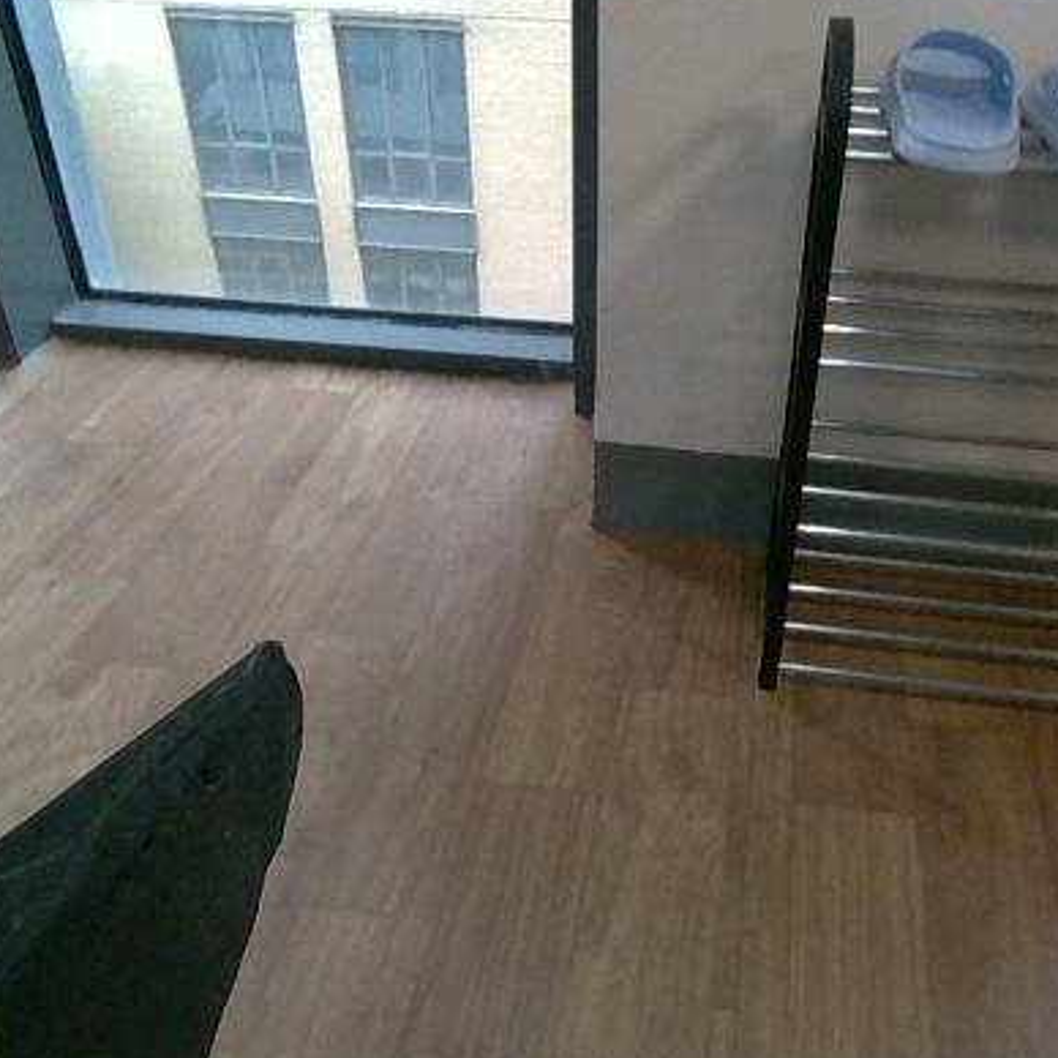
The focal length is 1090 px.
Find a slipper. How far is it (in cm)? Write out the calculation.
Pixel: (947, 83)
Endpoints: (884, 102), (1015, 102)
Size in the image = 1015 - 884 = 131 px
True size ≈ 9.2 cm
Depth = focal length × true size / size in the image = 1090 × 9.2 / 131 = 76.5 cm
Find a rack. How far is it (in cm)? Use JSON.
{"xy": [917, 601], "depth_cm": 105.0}
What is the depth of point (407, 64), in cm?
138.9
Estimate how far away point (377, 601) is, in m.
1.115
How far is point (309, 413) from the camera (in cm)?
142.8
